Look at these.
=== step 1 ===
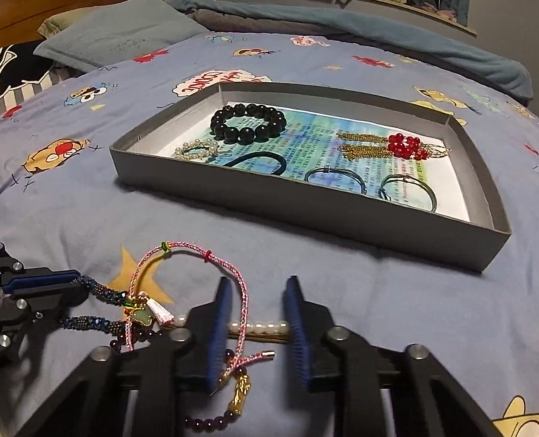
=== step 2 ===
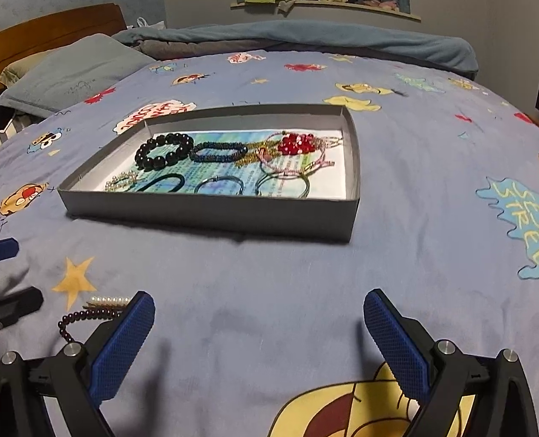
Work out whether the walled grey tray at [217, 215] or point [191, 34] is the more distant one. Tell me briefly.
The farther one is point [191, 34].
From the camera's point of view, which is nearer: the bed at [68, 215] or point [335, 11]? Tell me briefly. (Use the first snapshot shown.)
Going with the bed at [68, 215].
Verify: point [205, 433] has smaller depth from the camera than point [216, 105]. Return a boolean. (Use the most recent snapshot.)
true
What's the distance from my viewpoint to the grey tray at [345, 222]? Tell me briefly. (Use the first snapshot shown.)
Somewhere near 14.0 cm.
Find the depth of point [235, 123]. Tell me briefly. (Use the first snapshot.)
It's roughly 27.8 cm from the lens.
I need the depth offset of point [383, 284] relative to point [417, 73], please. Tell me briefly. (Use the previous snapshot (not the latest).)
Something like -44.9 cm.
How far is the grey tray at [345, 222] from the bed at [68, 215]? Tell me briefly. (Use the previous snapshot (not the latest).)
Roughly 20.4 cm in a straight line.
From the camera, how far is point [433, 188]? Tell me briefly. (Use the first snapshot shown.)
It's 18.3 cm away.
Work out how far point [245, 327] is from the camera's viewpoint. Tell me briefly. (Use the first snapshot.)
Approximately 10.9 cm.
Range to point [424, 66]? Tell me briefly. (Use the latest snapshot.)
I'd estimate 83.8 cm.
